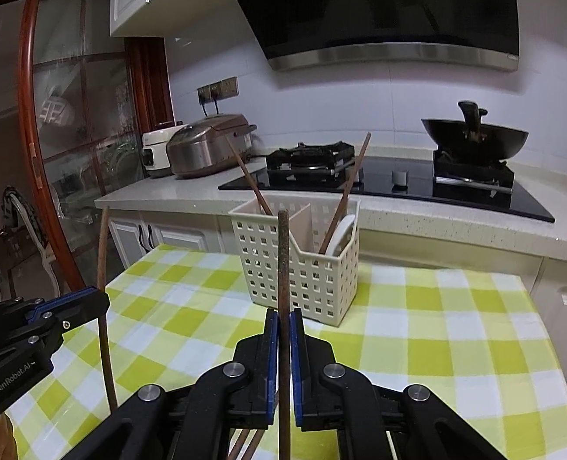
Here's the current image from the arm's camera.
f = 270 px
### please estimate depth for point (255, 96)
A rough figure will do.
roughly 110 centimetres

### Let me know the depth of point (410, 81). A rough figure will do.
roughly 78 centimetres

### distance camera point (192, 401)
A rough figure will do.
roughly 6 centimetres

### From the camera, how far is point (207, 47)? A rough figure will do.
roughly 109 centimetres

### Camera distance of point (152, 401)? A rough figure will do.
roughly 6 centimetres

### So how far away from us is point (240, 293) in this picture? A rough figure will do.
roughly 42 centimetres

